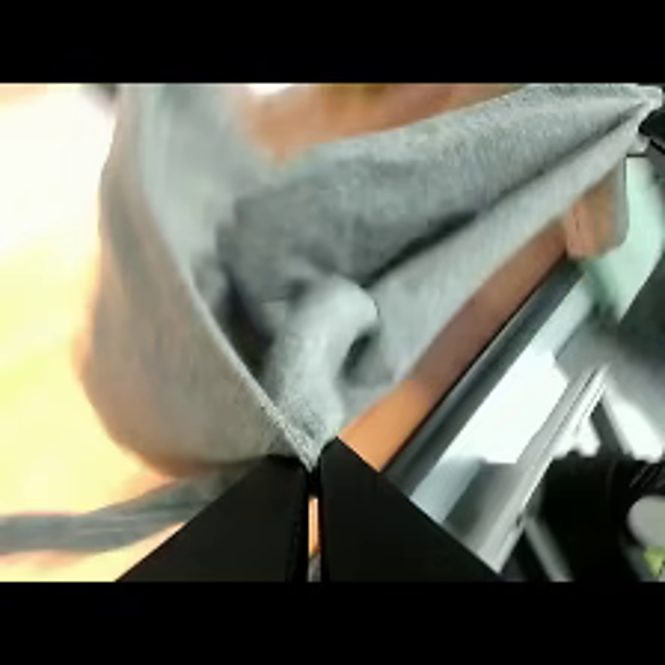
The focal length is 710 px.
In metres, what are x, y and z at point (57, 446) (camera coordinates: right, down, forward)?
(-0.148, 0.061, 0.419)

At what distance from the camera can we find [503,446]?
721 millimetres

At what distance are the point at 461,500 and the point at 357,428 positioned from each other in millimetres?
147

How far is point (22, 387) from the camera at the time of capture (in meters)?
0.408

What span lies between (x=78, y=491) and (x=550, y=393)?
543 millimetres

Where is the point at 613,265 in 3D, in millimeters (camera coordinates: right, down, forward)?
(372, -96, 875)

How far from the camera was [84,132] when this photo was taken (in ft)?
1.467

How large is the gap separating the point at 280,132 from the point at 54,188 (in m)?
0.187

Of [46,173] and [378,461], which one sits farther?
[378,461]

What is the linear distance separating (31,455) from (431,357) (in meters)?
0.379

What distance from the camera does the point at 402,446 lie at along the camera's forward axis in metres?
0.630

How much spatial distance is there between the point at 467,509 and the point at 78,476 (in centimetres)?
38.4

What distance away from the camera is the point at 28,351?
1.349ft

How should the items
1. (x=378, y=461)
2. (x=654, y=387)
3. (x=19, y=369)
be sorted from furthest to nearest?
(x=654, y=387)
(x=378, y=461)
(x=19, y=369)

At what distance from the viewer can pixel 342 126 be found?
0.594 metres

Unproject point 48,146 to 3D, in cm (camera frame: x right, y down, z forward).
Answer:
(-15.8, -12.0, 43.3)

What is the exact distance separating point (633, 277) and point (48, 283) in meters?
0.742

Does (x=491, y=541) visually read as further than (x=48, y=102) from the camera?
Yes

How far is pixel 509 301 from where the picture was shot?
755 millimetres

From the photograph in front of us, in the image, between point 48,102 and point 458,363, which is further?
point 458,363

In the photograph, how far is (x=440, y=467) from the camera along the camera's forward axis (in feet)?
2.151

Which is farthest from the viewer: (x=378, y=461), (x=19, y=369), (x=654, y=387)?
(x=654, y=387)

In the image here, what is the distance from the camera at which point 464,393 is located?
692 millimetres
